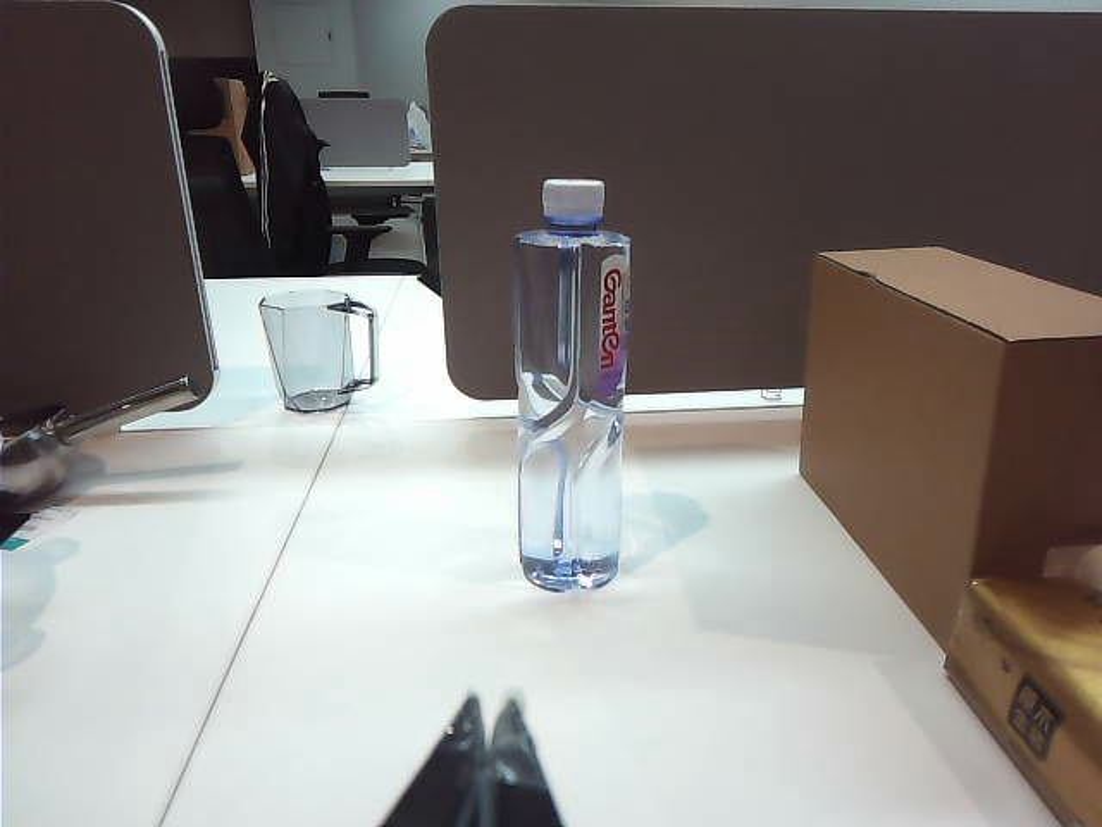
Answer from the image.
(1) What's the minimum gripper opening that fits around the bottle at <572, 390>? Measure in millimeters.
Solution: about 58 mm
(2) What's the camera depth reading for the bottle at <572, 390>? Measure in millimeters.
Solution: about 422 mm
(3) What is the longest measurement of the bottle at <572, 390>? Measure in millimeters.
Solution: about 234 mm
